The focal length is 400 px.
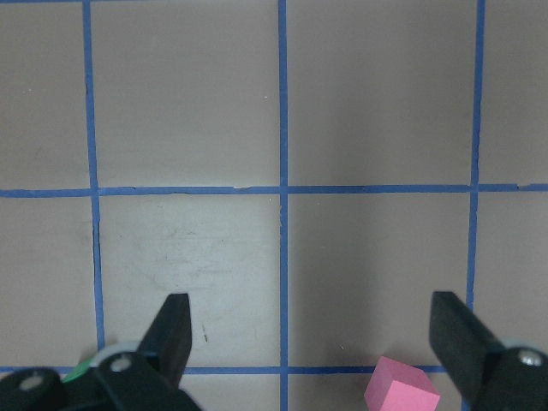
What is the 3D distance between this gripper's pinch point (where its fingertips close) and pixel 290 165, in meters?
0.352

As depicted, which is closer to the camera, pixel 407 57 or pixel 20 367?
pixel 407 57

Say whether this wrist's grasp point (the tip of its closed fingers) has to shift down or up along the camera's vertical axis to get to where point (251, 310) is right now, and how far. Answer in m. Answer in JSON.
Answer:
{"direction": "down", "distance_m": 0.099}

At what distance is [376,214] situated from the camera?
19.93 inches

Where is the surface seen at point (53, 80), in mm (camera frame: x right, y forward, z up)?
(-280, 492, 152)

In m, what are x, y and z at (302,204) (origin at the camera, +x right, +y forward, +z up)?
(0.027, 0.505, 0.000)

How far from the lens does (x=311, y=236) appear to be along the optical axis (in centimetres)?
50.9

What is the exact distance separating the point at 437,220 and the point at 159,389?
478 mm

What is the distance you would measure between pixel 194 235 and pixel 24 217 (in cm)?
21.8

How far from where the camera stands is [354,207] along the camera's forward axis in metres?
0.505

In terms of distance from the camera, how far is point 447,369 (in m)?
0.130

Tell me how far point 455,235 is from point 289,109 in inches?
10.37

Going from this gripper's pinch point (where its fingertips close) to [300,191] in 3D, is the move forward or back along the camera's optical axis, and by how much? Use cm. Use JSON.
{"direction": "forward", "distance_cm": 34.4}

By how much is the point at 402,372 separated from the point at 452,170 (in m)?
0.257

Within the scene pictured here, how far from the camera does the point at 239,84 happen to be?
49.2cm

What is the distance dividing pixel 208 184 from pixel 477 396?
44.9cm

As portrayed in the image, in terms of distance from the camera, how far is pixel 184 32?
486 mm

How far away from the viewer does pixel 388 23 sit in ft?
1.590

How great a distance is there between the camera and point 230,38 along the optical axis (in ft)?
1.596

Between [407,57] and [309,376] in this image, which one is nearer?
[407,57]

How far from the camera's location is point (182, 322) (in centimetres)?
13.3

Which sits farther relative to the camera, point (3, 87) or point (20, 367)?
point (20, 367)

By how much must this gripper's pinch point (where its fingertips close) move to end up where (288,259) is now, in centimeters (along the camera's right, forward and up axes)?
(-0.2, 35.3, -3.2)

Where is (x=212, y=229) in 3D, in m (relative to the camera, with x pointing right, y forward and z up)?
(-0.086, 0.509, -0.032)

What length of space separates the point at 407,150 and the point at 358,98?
3.50 inches
